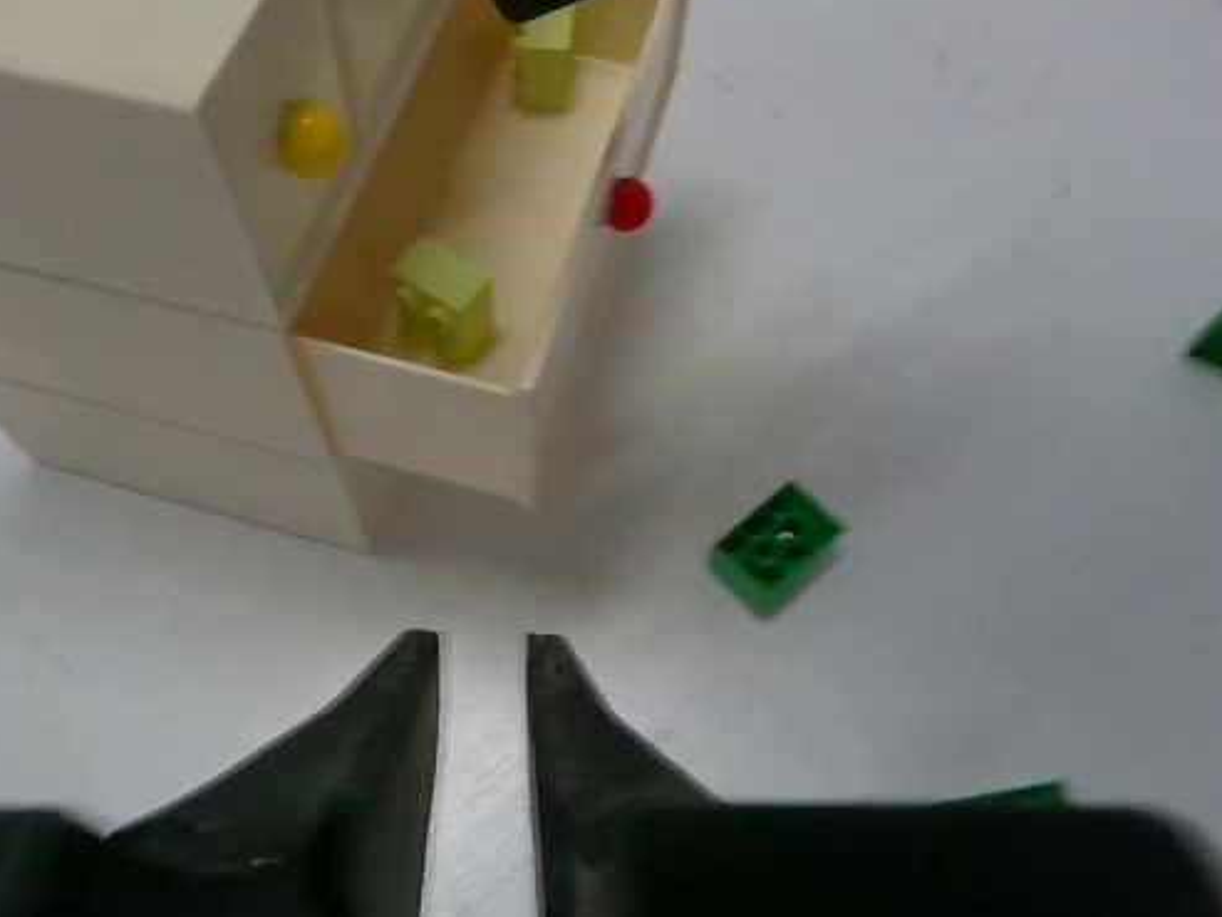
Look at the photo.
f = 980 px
Operator: Suppose a light puff of air blows the green brick at (764,558) slightly toward the camera's left. Do the green brick at (764,558) and the yellow knob at (313,137) end up further apart or closer together?
Robot: Closer together
Operator: If I'm looking into the lens and want the yellow knob at (313,137) moved next to the green brick at (764,558), do I move it to my right or left?
Robot: Left
Operator: Would the gripper need to open wider for the green brick at (764,558) than for the yellow knob at (313,137)?
Robot: Yes
